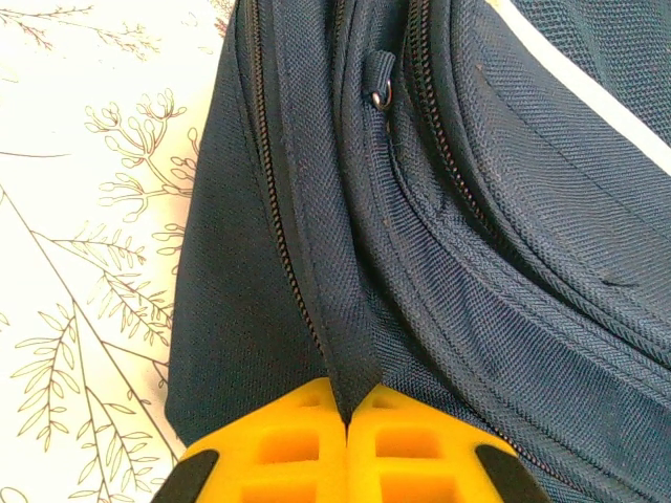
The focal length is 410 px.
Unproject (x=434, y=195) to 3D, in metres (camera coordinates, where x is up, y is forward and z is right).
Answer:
(0.013, 0.091, 0.021)

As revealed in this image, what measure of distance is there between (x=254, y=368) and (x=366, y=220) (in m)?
0.050

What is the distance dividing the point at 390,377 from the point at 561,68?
0.296 feet

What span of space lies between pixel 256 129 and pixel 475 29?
52mm

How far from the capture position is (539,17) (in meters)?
0.102

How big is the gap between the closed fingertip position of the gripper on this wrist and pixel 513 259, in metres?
0.050

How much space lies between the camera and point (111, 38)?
0.489 ft

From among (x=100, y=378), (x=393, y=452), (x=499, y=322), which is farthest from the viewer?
(x=100, y=378)

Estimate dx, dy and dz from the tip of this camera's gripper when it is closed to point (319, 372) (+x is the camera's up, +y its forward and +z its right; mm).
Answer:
(6, 1, -6)

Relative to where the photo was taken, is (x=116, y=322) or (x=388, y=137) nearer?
(x=388, y=137)

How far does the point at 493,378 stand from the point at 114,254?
120mm

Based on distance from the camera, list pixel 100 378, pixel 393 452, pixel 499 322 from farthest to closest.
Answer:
pixel 100 378 > pixel 499 322 > pixel 393 452

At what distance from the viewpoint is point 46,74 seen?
13.6cm

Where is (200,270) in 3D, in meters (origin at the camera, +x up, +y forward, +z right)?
(-0.005, 0.110, -0.037)

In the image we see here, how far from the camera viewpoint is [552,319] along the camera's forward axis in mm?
99

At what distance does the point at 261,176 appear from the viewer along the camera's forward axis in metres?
0.090

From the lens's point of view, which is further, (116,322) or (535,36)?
(116,322)

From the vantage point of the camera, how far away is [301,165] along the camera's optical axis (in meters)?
0.082

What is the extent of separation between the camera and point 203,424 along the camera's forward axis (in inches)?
4.68

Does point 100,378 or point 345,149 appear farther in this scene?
point 100,378

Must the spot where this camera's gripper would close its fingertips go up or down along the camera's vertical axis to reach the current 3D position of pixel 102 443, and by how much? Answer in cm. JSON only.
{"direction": "down", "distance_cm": 2.3}

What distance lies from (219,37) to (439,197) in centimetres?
13.3

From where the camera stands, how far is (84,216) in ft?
0.432

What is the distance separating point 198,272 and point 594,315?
0.339 ft

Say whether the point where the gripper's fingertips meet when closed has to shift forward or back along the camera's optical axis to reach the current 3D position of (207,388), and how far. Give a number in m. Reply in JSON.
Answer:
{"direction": "forward", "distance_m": 0.022}

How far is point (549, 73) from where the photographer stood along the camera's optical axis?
0.104m

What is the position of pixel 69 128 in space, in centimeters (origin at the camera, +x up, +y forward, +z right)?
(4.2, 13.6, -9.0)
